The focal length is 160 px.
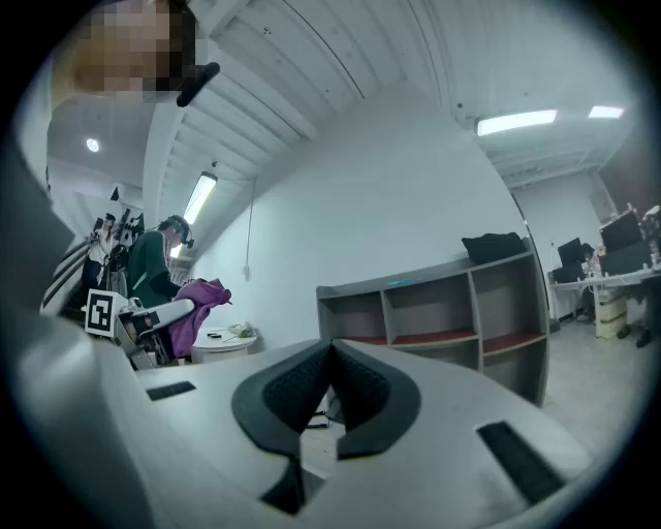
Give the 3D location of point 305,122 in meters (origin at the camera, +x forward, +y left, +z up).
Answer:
(1.073, 0.221, 1.215)

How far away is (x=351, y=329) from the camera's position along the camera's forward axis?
74.4 centimetres

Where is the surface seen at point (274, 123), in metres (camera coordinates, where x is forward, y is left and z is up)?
(1.201, 0.565, 1.394)

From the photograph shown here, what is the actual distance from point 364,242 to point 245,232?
58.27 inches

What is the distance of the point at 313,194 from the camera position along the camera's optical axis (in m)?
1.085

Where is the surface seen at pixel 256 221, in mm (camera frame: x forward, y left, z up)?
(1541, 789, 436)

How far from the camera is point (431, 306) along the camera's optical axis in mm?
561

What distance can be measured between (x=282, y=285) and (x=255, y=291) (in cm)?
40.2

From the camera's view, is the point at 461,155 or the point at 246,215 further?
the point at 246,215

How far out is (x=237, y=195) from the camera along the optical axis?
2112 millimetres

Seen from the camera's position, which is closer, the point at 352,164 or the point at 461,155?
the point at 461,155

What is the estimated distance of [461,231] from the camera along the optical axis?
0.533 meters

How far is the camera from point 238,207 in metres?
1.996

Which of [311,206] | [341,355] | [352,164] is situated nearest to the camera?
[341,355]

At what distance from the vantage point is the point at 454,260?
53.2 centimetres

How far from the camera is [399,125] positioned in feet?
2.503

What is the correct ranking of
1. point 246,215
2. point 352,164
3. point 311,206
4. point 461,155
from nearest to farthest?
1. point 461,155
2. point 352,164
3. point 311,206
4. point 246,215

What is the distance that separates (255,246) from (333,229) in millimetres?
928

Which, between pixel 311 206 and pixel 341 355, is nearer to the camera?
pixel 341 355

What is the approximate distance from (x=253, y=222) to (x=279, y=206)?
1.514 ft

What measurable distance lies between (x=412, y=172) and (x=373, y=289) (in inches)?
25.15

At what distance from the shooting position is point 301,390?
6.7 centimetres

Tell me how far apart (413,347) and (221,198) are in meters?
2.928
